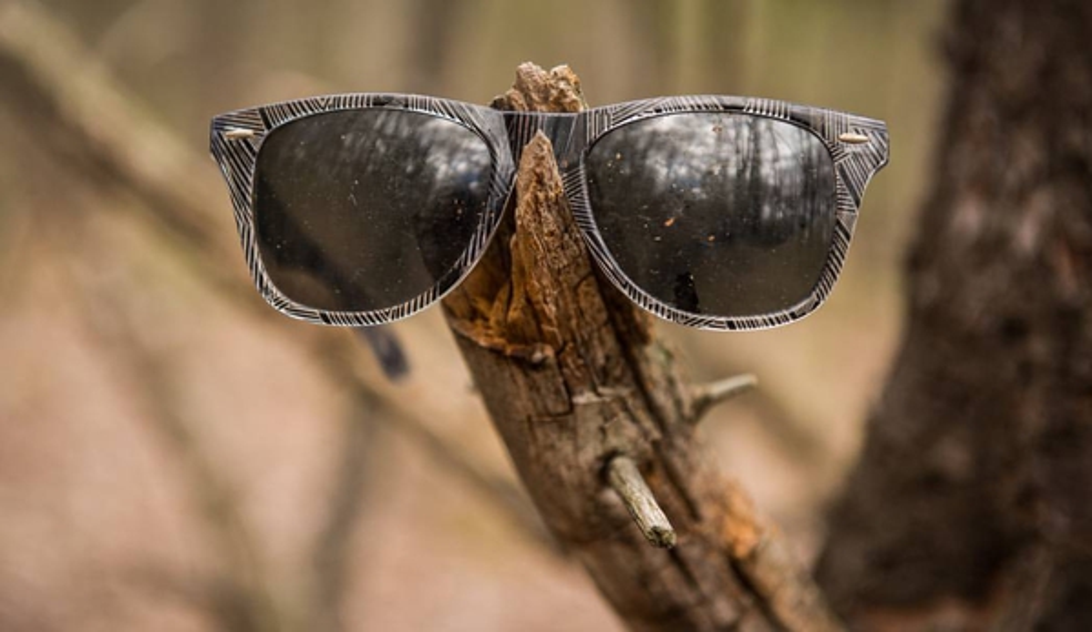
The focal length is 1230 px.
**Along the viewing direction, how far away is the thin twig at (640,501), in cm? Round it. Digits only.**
25

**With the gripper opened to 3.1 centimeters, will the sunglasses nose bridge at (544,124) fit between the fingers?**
yes

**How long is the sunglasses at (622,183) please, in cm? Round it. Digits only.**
14

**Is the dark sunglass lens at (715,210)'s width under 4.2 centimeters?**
no

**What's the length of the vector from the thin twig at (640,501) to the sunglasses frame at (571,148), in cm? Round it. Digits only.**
8

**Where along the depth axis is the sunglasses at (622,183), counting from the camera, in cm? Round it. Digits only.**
27

